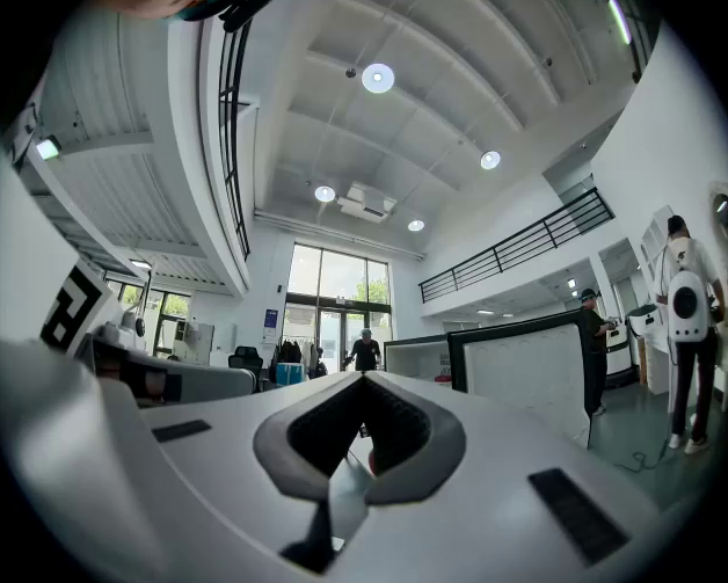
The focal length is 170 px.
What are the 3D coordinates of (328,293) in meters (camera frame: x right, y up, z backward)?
(-0.993, -0.066, -4.860)

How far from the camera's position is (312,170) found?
397.5cm

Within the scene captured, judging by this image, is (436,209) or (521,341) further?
(436,209)

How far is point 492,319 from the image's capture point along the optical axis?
527.5 centimetres

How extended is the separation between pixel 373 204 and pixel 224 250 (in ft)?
11.56

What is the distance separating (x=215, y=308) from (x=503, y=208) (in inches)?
296.10

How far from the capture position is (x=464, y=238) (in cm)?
455.0

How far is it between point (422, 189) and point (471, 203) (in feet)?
4.92

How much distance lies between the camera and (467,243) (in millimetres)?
4444

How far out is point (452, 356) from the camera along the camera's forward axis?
0.44 m

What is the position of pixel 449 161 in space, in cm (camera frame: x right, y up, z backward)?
(225.0, 343.3, -370.4)

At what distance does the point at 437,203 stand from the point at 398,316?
12.581 feet

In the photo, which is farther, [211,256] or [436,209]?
[436,209]

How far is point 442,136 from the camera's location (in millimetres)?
3113

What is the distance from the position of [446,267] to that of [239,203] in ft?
18.09

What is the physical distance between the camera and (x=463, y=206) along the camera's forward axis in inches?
179.11

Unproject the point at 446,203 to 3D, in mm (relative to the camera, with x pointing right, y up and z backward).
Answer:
(2674, 2842, -4969)

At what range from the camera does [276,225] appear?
4.48 m

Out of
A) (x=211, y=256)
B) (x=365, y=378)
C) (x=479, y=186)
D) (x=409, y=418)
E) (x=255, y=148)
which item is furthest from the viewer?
(x=479, y=186)

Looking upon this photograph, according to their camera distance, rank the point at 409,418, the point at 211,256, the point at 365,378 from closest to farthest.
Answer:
the point at 409,418 → the point at 365,378 → the point at 211,256

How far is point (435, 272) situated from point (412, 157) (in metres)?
3.49

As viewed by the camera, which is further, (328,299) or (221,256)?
(328,299)

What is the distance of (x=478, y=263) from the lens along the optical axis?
4.21m
